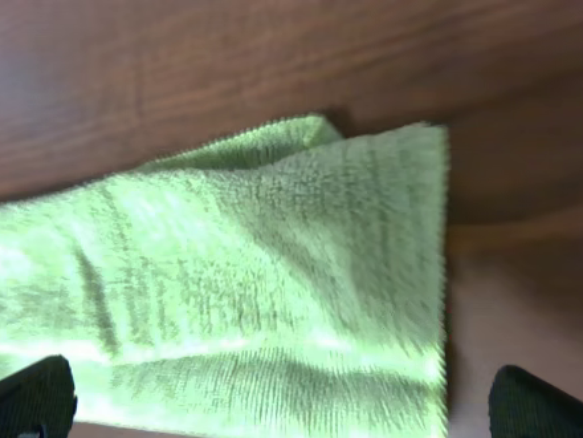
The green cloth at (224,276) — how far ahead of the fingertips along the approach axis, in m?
The green cloth at (224,276) is 0.068 m ahead.

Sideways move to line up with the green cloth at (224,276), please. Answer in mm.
My estimate is 20 mm to the left.

